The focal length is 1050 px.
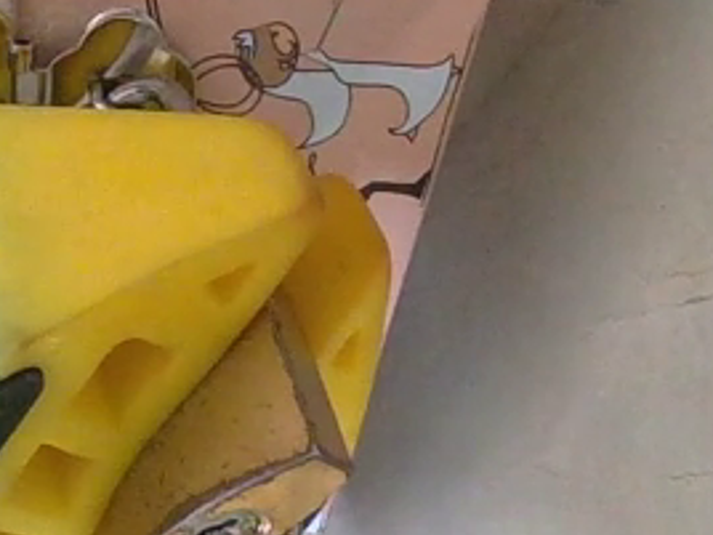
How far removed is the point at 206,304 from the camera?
103mm

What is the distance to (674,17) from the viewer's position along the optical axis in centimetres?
18.5

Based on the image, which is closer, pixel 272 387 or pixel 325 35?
pixel 272 387

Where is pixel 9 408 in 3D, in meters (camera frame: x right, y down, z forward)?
(-0.032, 0.013, 0.092)

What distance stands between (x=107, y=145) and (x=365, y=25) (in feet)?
0.217

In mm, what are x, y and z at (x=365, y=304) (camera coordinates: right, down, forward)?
(1, 4, 119)

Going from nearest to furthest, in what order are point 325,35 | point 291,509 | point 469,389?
point 291,509
point 325,35
point 469,389

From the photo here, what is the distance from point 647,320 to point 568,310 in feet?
0.065

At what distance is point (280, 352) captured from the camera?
0.110 meters

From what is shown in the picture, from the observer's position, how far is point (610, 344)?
0.595 ft

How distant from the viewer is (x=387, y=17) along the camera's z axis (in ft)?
0.532

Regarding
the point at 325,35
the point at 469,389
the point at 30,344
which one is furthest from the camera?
the point at 469,389

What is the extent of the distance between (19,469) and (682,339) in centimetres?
10.9

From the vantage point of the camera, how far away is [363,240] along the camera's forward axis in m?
0.118

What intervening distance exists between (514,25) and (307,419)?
0.471ft

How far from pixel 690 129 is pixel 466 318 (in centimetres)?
6.4

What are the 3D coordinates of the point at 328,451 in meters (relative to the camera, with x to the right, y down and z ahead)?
(-0.003, 0.019, 0.106)

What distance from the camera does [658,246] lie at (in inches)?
6.94

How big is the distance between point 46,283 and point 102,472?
2.4cm

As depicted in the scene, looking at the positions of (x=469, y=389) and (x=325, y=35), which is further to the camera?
(x=469, y=389)

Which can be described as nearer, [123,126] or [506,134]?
[123,126]

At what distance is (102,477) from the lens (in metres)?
0.107

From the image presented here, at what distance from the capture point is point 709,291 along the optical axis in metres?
0.165
